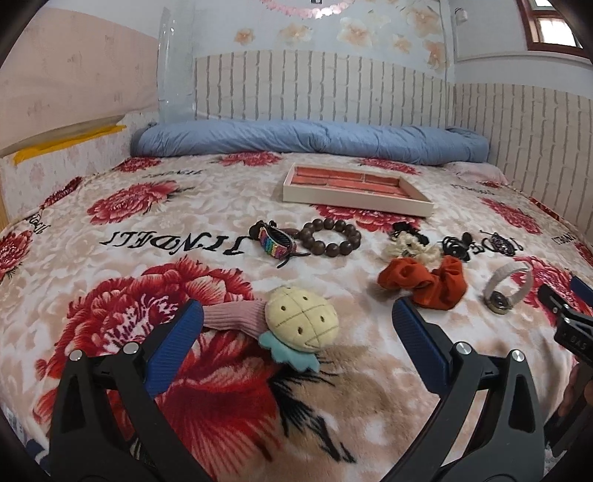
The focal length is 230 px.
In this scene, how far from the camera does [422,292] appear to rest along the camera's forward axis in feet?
0.632

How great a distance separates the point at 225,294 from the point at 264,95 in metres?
1.368

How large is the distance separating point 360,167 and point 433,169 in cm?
47.1

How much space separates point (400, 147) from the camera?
0.975 m

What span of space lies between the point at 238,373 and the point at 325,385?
6.4cm

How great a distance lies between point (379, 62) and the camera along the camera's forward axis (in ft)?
3.630

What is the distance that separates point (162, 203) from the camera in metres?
0.435

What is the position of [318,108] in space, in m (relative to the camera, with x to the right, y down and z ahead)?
(0.139, -0.798, 1.279)

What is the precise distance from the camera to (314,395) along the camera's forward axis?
132mm

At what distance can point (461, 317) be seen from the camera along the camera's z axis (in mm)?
184

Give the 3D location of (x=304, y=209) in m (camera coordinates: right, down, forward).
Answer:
(0.015, -0.051, 0.441)

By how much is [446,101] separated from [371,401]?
1879 millimetres

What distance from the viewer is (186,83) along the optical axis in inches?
43.90

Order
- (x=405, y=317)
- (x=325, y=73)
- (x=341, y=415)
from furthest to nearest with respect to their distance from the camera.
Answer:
(x=325, y=73) > (x=341, y=415) > (x=405, y=317)

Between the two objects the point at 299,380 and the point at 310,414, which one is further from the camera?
the point at 299,380

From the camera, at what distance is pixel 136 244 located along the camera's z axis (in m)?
0.297

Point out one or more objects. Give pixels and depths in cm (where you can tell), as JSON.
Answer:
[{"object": "wooden bead bracelet", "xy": [330, 237]}, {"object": "rainbow woven bracelet", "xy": [274, 244]}, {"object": "watch", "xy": [506, 289]}, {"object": "orange scrunchie", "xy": [430, 281], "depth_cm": 18.4}, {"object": "plush pineapple hair tie", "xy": [296, 326]}, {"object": "jewelry tray", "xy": [355, 190]}]

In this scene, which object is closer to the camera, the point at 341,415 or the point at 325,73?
the point at 341,415
